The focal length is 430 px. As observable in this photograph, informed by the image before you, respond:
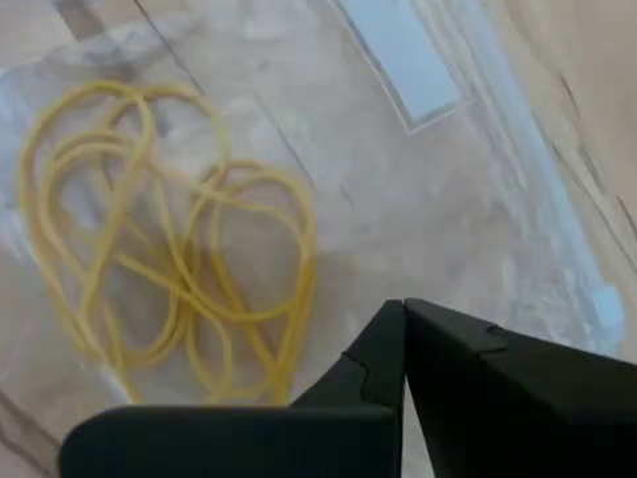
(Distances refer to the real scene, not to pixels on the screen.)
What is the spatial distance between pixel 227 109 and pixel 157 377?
0.079 m

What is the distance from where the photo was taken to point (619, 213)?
0.492 feet

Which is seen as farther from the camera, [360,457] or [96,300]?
[96,300]

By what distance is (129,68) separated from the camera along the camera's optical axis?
12.4 centimetres

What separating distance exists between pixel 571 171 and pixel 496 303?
55 mm

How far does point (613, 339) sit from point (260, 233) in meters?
0.135

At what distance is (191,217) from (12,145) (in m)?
0.048

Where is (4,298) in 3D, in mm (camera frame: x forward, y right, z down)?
(120, -82, 16)

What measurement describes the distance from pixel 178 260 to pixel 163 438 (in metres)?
0.097

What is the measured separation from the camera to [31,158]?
0.121m

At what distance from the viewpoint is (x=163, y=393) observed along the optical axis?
12.7 centimetres

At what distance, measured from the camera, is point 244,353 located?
0.426ft

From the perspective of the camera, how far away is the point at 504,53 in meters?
0.142

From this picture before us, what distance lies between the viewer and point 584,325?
0.148 m

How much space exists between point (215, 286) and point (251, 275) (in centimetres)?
1.1

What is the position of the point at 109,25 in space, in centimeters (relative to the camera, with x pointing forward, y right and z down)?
(12.3, -5.7, -5.8)

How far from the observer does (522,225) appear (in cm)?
14.4

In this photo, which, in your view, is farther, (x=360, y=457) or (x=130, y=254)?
(x=130, y=254)

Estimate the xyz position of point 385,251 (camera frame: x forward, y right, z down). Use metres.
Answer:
(0.136, 0.022, 0.004)

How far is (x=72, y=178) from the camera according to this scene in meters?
0.123

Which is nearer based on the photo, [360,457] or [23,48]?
[360,457]
